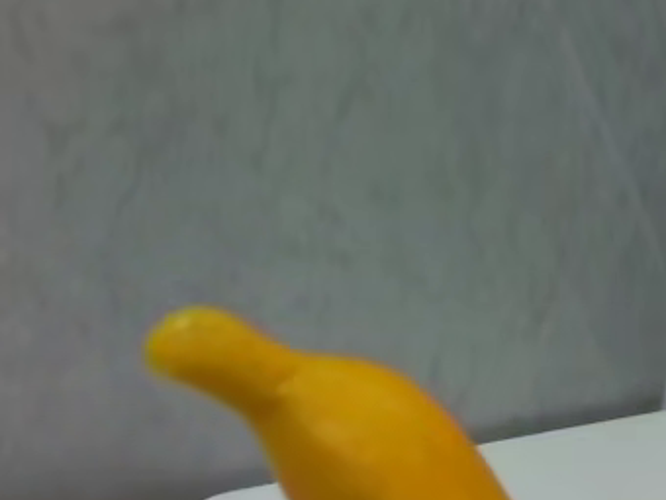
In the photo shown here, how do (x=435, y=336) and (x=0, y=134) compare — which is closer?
(x=0, y=134)

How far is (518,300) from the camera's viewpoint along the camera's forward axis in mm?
736

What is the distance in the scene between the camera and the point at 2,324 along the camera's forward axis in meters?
0.542

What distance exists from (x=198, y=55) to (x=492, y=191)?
216 mm

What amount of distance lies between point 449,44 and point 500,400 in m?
0.246

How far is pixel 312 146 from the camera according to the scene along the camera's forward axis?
60.6 cm

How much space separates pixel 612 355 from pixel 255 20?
0.376 m

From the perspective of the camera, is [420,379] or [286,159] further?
[420,379]

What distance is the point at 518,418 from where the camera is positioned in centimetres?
77.7

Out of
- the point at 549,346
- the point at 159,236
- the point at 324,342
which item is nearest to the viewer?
the point at 159,236

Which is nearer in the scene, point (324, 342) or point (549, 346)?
point (324, 342)

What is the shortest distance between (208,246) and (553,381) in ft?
0.963

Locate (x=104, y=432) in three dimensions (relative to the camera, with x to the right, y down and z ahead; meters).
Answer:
(-0.114, 0.091, 0.596)

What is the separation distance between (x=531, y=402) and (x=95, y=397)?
0.313 m

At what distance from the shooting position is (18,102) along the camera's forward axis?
1.665ft

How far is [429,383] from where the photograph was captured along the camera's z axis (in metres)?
0.719

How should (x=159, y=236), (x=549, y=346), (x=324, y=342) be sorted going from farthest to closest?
(x=549, y=346), (x=324, y=342), (x=159, y=236)

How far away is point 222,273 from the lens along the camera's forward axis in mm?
604

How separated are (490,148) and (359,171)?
90mm

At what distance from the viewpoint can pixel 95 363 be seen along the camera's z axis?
0.579 m

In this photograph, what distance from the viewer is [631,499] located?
70.2 centimetres

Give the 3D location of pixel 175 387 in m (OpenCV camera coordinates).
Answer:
(-0.081, 0.070, 0.613)

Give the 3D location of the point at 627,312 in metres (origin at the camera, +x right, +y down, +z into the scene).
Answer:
(0.193, 0.041, 0.799)
